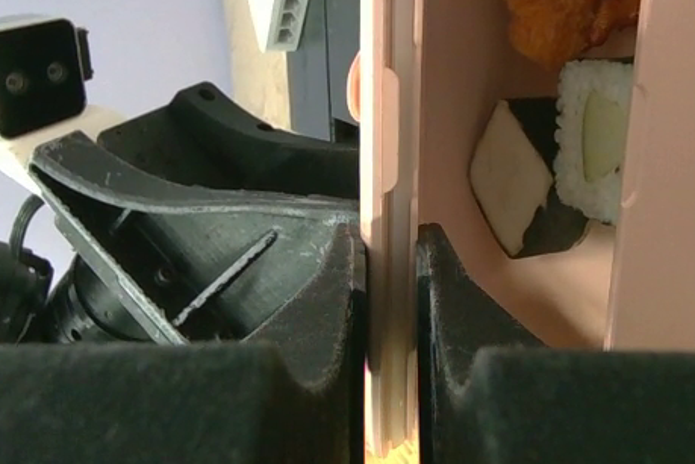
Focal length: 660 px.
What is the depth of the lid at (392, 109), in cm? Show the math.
Physical size ≈ 1.0 cm
Edges: (359, 109), (417, 110)
Size in pixels = sqrt((417 - 359)^2 + (110 - 109)^2) = 58 px
Distance = focal length * physical size / size in pixels = 660 * 1.0 / 58 = 11.4 cm
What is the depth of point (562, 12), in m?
0.178
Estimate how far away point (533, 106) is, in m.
0.200
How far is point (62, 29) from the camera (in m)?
0.259
